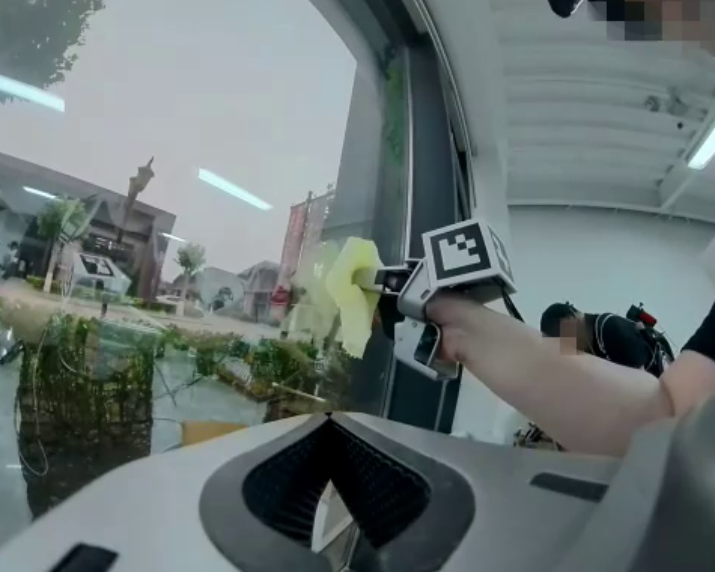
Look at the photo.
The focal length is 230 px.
<question>Give me the range from the camera to the cloth. Give it in cm. Answer in a sentence.</question>
<answer>Along the camera's viewing axis, the cloth is 31.4 centimetres out.</answer>
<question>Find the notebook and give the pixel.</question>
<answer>I can't tell, because I don't see any notebook.</answer>
<question>The surface at x=514, y=310 or the surface at x=337, y=163: which one is farther away from the camera? Answer in a sentence.</question>
<answer>Measured from the camera, the farther of the surface at x=514, y=310 and the surface at x=337, y=163 is the surface at x=337, y=163.</answer>
